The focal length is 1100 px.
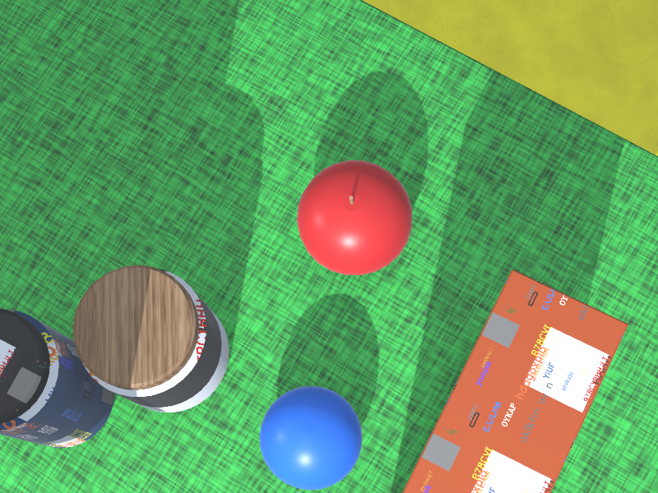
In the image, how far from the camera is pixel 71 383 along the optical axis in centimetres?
66.5

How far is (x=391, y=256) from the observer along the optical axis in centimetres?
73.3

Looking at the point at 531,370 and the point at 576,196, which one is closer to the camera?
the point at 531,370

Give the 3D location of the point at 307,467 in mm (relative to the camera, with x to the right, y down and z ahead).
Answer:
(-14, 138, 685)

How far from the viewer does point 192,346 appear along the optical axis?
0.662 metres

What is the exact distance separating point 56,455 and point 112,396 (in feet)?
0.188

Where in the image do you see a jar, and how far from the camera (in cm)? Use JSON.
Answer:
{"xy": [150, 338], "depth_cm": 65.8}

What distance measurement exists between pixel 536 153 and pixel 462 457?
318mm

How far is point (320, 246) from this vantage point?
0.724m

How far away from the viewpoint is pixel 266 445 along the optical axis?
69.7 cm

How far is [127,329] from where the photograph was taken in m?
0.661

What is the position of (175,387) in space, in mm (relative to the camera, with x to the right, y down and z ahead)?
(-94, 87, 675)

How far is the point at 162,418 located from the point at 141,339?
11.9cm

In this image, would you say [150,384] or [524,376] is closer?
[524,376]

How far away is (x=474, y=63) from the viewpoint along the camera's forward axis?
810mm

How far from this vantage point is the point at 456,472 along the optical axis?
1.748 ft

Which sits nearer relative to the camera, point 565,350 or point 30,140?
point 565,350

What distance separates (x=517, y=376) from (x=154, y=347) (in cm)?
22.9
